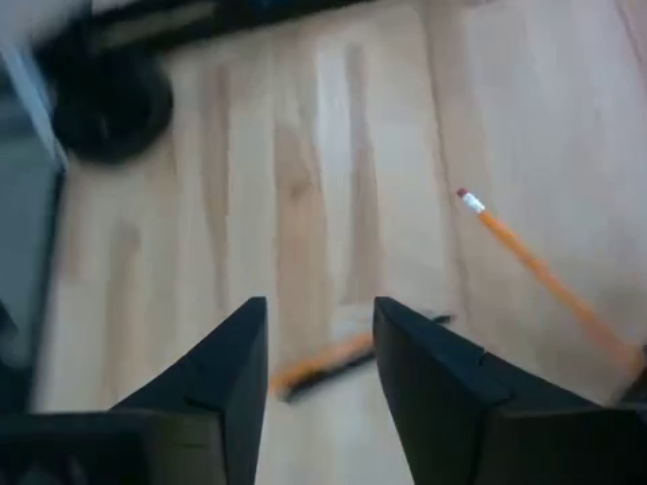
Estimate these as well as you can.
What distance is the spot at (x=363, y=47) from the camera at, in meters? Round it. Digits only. 0.41
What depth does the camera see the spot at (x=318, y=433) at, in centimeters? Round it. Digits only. 33
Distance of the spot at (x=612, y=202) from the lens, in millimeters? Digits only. 329
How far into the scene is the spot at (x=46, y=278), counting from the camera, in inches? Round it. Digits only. 16
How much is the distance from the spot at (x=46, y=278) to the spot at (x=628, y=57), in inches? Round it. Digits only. 22
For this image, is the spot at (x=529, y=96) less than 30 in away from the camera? yes
